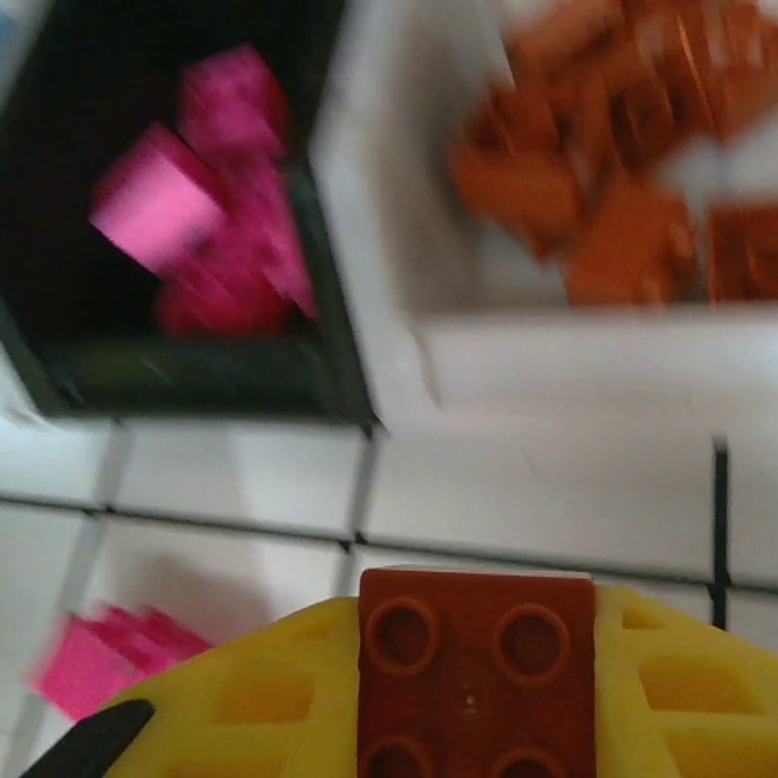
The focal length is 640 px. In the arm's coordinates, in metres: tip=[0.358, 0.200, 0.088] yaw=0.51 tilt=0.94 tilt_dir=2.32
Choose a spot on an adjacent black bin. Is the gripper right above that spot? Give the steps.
Adjacent black bin: at (67, 303)
Going straight down, the gripper lands at: (564, 657)
Offset right in the image ≈ -0.140 m
Offset up in the image ≈ 0.104 m
Image right, in the arm's axes = (cos(yaw), sin(yaw)) = (cos(0.51), sin(0.51)) = (0.873, 0.488)
Image up, in the arm's axes = (-sin(yaw), cos(yaw)) = (-0.488, 0.873)
Move = offset right * image right + offset up * image up = -0.140 * (0.873, 0.488) + 0.104 * (-0.488, 0.873) = (-0.173, 0.022) m
Goal = tip + move = (0.358, 0.200) + (-0.173, 0.022) = (0.185, 0.222) m
Distance to move = sqrt((-0.173)^2 + 0.022^2) = 0.174 m
Lined up (within 0.02 m)? 0.174 >= 0.02, so no
